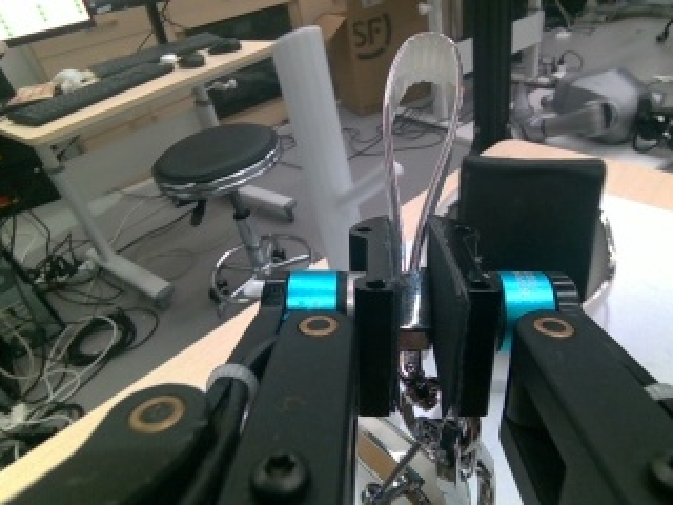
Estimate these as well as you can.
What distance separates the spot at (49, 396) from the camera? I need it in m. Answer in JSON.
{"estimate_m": 1.32}
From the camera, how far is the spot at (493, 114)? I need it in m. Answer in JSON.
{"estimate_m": 1.43}
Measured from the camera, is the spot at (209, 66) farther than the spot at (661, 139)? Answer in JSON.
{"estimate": false}
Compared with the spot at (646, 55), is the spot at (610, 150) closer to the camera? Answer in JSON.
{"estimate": true}
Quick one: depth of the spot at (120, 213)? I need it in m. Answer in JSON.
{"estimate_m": 2.14}
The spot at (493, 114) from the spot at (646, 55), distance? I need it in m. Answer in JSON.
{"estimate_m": 1.69}
